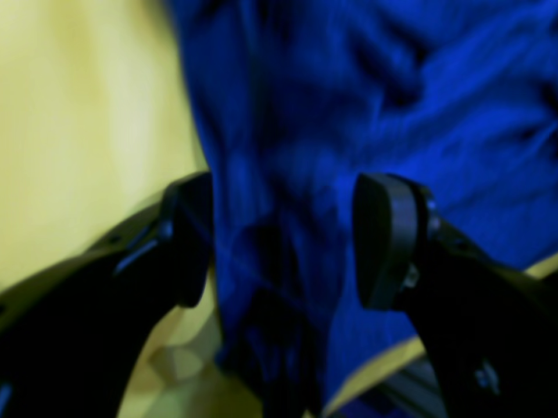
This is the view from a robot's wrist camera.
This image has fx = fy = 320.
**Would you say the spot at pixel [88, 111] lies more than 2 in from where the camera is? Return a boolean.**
true

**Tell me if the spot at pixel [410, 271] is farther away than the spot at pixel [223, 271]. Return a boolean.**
false

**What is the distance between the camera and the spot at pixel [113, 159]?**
4.1 in

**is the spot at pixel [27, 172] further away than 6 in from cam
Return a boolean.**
false

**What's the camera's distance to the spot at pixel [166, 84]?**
4.3 in

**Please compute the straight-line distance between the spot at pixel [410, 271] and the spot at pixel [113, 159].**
3.8 in

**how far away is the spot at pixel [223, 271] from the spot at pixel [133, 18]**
3.5 in

